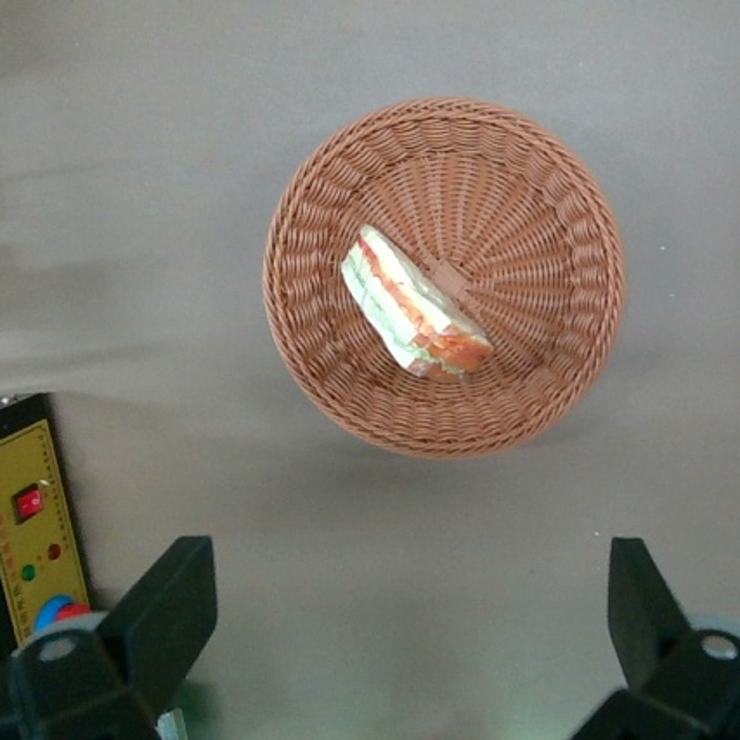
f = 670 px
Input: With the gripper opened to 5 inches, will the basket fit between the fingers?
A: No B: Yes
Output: A
